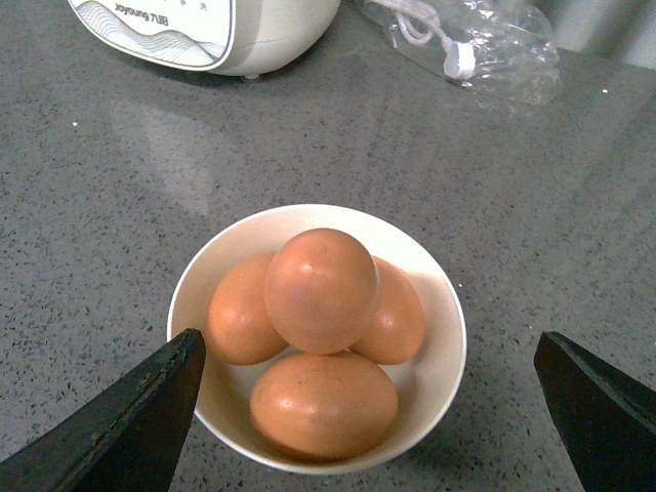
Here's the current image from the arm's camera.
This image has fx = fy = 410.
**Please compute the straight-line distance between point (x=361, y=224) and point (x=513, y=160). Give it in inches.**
7.7 in

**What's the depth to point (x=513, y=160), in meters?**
0.326 m

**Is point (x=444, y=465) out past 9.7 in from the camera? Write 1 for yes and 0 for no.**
0

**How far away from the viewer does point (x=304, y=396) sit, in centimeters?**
14.3 cm

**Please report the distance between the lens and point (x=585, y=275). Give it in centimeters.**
25.3 cm

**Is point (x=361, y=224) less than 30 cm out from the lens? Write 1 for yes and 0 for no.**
1

